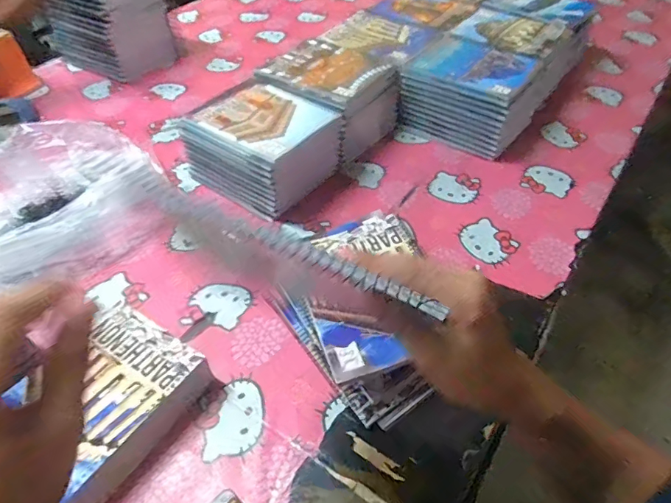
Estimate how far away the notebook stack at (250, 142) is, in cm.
73.6
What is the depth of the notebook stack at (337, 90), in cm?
82.8
